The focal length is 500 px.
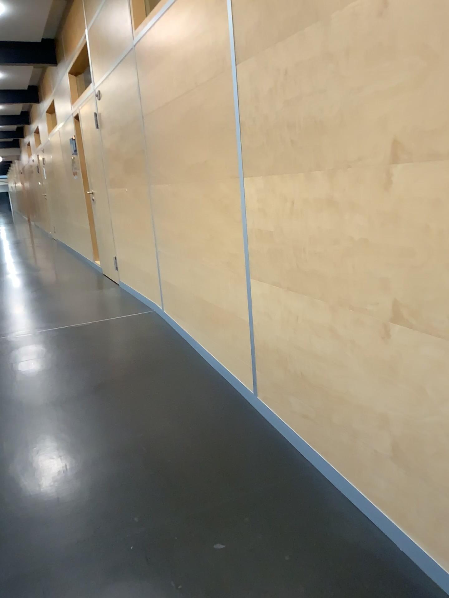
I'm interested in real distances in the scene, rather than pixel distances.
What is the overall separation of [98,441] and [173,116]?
6.66ft

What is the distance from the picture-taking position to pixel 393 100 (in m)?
1.45

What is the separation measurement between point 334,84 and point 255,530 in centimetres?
161

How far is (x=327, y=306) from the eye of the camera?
76.4 inches

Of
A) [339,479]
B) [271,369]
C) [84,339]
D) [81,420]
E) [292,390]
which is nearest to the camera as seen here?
[339,479]

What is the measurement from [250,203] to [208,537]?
1.47 m

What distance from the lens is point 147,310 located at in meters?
4.47

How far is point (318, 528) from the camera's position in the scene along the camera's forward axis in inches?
72.0

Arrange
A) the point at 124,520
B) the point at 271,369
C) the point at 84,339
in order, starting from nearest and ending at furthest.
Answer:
the point at 124,520
the point at 271,369
the point at 84,339

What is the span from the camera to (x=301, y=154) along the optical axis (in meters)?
1.94

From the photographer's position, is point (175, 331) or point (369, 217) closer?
point (369, 217)

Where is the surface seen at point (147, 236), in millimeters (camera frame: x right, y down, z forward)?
(-649, -482, 4234)

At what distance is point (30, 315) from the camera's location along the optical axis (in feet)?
14.4

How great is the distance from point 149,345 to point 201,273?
0.77 m

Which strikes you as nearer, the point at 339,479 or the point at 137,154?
the point at 339,479

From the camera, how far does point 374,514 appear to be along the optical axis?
72.2 inches

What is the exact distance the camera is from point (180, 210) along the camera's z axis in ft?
11.0

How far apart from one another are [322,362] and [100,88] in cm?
400

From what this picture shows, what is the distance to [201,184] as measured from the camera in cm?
294

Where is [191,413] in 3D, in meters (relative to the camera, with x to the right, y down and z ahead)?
(-0.17, 0.65, 2.66)

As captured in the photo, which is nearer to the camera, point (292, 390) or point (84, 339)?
point (292, 390)

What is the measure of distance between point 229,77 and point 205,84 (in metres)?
0.30

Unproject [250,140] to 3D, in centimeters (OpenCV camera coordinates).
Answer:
(12, -70, 230)
